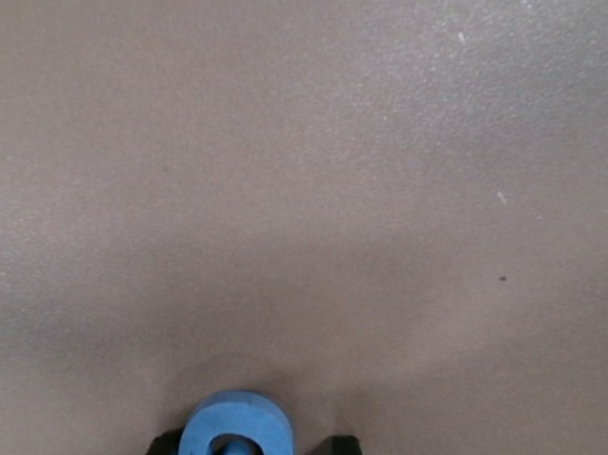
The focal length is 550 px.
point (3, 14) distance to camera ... 0.146 metres
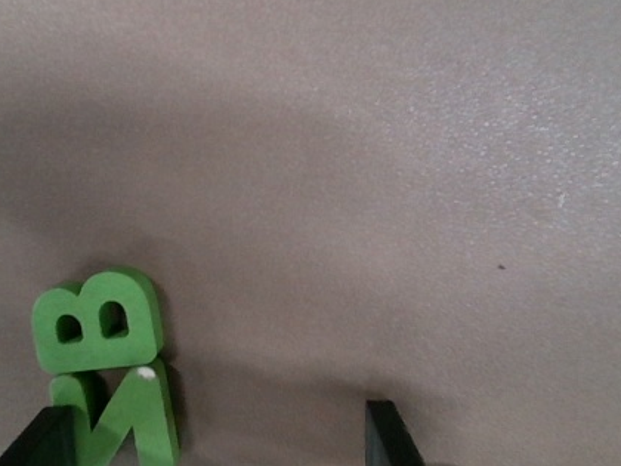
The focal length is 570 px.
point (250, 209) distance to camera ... 0.145 metres
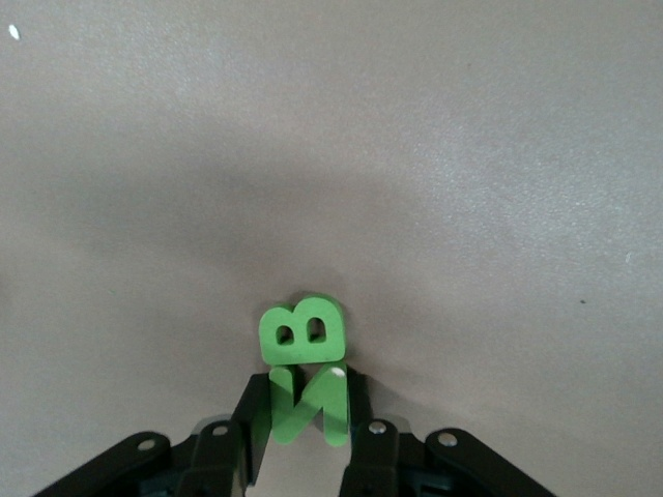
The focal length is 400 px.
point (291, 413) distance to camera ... 0.152 metres
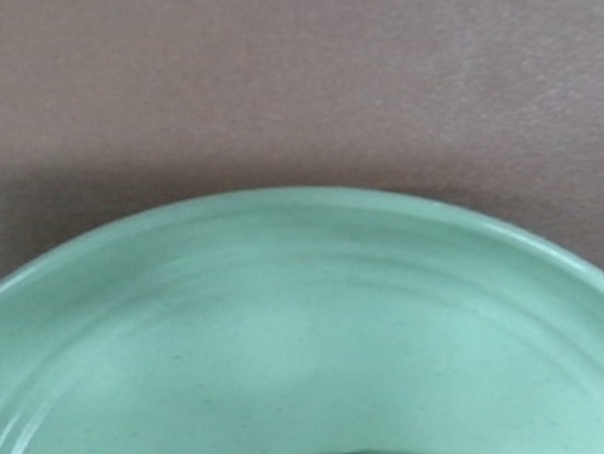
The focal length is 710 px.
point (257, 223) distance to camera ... 0.135 metres
